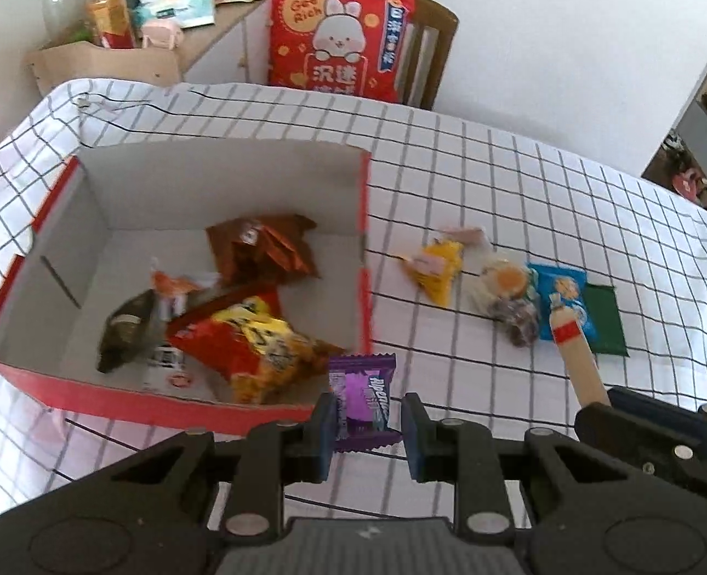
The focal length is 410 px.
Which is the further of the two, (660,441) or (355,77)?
(355,77)

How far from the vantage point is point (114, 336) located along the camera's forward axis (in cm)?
28.1

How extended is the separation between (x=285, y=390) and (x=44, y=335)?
216 millimetres

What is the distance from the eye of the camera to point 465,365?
0.336 metres

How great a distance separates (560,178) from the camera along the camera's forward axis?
0.498m

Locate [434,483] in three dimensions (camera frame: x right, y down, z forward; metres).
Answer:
(0.060, 0.146, 0.278)

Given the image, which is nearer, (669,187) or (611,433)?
(611,433)

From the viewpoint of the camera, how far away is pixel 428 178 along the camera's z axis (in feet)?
1.524

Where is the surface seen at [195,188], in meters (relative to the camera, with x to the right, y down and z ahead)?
(-0.144, -0.091, 0.349)

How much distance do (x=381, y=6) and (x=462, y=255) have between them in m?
0.786

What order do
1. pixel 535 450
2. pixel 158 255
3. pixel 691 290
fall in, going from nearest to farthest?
pixel 535 450 < pixel 158 255 < pixel 691 290

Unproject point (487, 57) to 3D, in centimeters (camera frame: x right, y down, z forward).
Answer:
(37.0, -65.3, 98.6)

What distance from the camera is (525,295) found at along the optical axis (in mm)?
354

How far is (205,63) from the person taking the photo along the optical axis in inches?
24.27

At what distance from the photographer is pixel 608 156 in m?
1.148

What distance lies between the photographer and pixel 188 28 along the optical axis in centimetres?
63.2

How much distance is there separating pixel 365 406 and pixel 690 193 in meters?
2.582

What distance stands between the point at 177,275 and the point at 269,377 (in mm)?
164

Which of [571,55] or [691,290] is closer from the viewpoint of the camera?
[691,290]

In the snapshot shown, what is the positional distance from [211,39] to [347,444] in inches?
29.37

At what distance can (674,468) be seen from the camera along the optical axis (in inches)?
3.45

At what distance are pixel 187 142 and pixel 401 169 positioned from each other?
0.251 metres

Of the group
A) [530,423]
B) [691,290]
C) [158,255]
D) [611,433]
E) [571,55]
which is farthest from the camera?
[571,55]
